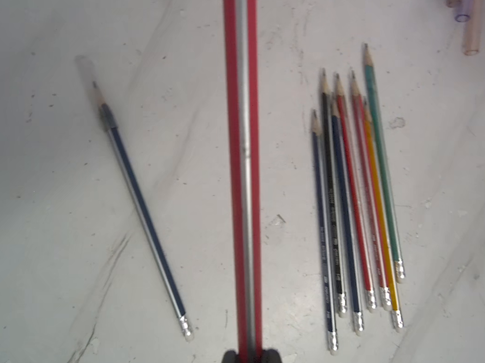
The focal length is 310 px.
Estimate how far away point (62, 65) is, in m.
0.215
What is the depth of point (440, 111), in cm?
27.2
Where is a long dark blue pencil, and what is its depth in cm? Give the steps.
Position in the image: (105, 108)
Edges: (95, 82), (190, 340)
Apparent size = sqrt((190 - 95)^2 + (340 - 82)^2) = 275 px
Physical size ≈ 18.8 cm
Depth = focal length * physical size / apparent size = 310 * 18.8 / 275 = 21.2 cm
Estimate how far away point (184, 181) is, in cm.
23.3
